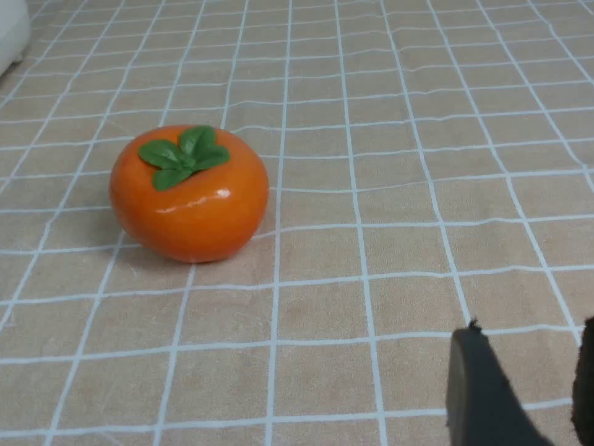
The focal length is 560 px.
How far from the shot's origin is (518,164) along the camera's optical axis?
36.8cm

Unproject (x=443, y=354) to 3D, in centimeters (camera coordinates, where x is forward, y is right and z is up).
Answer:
(26.2, 6.9, -6.2)

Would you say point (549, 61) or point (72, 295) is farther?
point (549, 61)

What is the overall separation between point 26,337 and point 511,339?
0.244m

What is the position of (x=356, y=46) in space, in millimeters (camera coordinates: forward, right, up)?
(527, 56, 165)

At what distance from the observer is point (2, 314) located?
0.310 metres

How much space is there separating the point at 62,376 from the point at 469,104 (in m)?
0.335

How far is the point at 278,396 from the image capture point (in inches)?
10.01

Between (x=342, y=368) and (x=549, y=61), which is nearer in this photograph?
(x=342, y=368)

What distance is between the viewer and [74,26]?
0.621m

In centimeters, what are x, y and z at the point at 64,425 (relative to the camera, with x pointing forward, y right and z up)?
(25.4, -10.4, -9.1)

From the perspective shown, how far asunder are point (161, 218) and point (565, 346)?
20.5 cm

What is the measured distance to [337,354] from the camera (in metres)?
0.268

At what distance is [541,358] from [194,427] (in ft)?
0.525

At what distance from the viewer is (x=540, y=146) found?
381 millimetres

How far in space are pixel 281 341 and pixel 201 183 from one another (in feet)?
0.295

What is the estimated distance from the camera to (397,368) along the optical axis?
259 millimetres

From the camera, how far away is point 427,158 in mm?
382

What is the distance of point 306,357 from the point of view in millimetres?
268

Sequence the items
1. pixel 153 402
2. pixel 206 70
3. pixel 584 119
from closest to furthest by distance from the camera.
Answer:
pixel 153 402
pixel 584 119
pixel 206 70

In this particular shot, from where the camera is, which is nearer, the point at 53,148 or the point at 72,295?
the point at 72,295

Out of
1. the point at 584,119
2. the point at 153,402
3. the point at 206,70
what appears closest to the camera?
the point at 153,402

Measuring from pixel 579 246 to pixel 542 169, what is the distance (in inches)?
2.88
